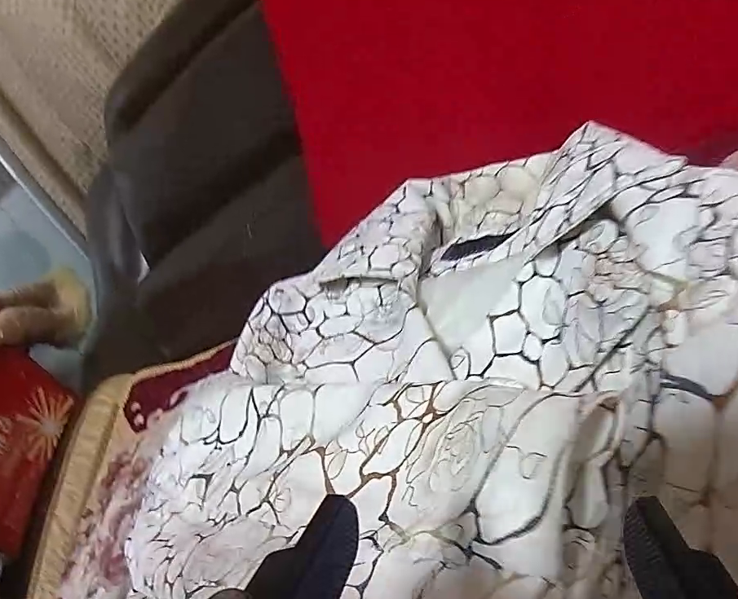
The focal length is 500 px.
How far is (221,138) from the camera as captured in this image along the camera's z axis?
0.639 metres

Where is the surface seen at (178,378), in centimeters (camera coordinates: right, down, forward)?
(-27.6, 10.3, 68.1)

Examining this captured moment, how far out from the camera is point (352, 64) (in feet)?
1.598

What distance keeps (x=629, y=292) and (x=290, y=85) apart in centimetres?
45.0

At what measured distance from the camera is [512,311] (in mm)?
280

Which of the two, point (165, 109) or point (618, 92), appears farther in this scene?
point (165, 109)

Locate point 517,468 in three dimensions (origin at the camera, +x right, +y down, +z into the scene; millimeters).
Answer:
(52, 60, 167)

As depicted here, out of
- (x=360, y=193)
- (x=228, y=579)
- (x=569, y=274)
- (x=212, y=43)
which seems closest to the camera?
(x=228, y=579)

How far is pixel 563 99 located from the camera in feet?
1.272

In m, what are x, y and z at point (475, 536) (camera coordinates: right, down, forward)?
(0.035, 0.084, 0.161)

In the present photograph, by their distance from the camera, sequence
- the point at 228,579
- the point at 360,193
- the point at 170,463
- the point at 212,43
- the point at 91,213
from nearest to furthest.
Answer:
1. the point at 228,579
2. the point at 170,463
3. the point at 360,193
4. the point at 212,43
5. the point at 91,213

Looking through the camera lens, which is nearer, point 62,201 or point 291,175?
point 291,175

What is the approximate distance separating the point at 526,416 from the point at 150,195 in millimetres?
765

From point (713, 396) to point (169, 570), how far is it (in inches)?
11.04

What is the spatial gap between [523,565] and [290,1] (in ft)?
1.960

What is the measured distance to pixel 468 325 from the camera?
0.963 feet

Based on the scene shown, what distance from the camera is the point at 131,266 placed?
0.887 m

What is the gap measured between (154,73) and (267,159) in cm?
32.2

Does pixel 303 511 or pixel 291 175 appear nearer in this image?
pixel 303 511

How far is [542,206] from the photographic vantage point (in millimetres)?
308

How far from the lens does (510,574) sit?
145mm

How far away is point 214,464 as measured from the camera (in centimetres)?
32.0

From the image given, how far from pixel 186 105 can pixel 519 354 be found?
0.631m
